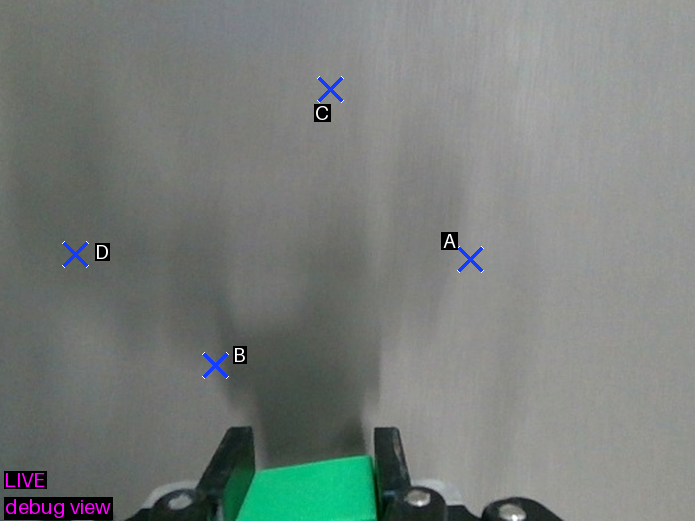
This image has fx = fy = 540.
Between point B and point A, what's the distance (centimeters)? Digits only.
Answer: 8.8
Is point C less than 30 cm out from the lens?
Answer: yes
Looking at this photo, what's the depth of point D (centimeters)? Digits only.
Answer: 17.0
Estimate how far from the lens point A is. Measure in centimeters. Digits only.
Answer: 16.9
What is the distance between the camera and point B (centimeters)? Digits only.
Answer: 17.4
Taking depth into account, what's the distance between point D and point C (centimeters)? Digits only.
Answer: 9.5
